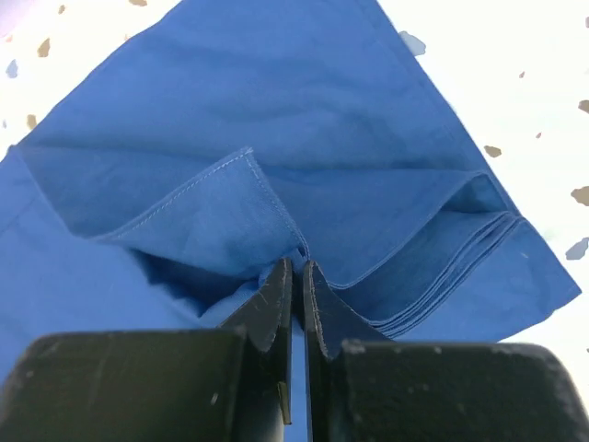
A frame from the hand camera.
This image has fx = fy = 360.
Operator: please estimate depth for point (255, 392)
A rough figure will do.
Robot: 5 centimetres.
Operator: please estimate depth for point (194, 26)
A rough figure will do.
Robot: 25 centimetres.
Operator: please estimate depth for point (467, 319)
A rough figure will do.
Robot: 25 centimetres.
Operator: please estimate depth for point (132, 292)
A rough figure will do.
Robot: 26 centimetres.
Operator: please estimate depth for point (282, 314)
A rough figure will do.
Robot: 9 centimetres.
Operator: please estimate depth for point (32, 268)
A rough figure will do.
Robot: 28 centimetres.
